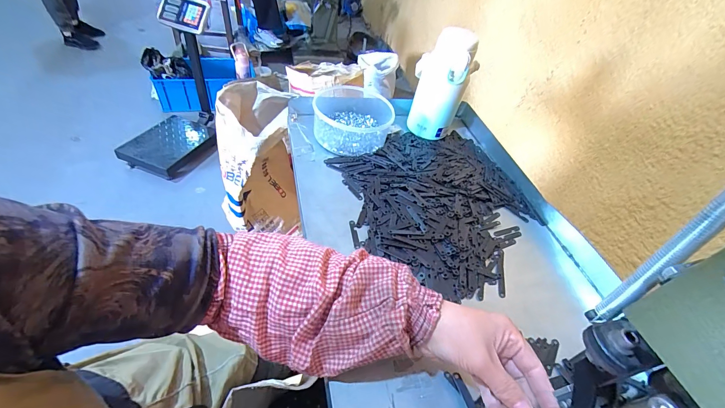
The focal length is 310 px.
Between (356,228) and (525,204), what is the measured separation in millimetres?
315

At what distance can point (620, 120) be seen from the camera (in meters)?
1.100

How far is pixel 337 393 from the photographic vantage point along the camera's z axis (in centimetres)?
31.3

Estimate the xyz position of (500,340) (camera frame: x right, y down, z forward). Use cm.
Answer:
(12.5, 12.4, 28.6)

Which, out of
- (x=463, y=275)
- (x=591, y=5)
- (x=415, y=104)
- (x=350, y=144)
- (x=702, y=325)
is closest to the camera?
(x=702, y=325)

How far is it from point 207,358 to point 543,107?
1.544 m

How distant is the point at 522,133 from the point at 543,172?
251 mm

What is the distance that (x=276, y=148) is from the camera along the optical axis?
1.326m

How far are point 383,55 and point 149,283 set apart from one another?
7.505 ft

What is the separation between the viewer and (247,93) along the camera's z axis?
121.3 centimetres

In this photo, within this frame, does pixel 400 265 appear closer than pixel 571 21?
Yes

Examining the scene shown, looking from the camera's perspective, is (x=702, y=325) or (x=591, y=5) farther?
(x=591, y=5)

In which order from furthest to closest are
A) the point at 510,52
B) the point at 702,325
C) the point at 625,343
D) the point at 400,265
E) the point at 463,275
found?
the point at 510,52 > the point at 463,275 > the point at 400,265 > the point at 625,343 > the point at 702,325

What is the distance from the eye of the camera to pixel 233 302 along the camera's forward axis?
0.300 meters

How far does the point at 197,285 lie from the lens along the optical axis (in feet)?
0.904

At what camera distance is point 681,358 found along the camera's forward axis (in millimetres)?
132

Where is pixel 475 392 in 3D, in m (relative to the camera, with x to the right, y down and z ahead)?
(0.120, 0.200, 0.333)

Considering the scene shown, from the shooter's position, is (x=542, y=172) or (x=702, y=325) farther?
(x=542, y=172)

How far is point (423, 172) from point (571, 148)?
105.5cm

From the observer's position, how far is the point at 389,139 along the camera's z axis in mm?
631

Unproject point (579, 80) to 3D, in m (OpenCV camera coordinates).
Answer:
(0.853, -0.483, 1.235)

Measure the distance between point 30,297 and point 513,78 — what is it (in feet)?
5.993

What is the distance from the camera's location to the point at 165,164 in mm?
1452
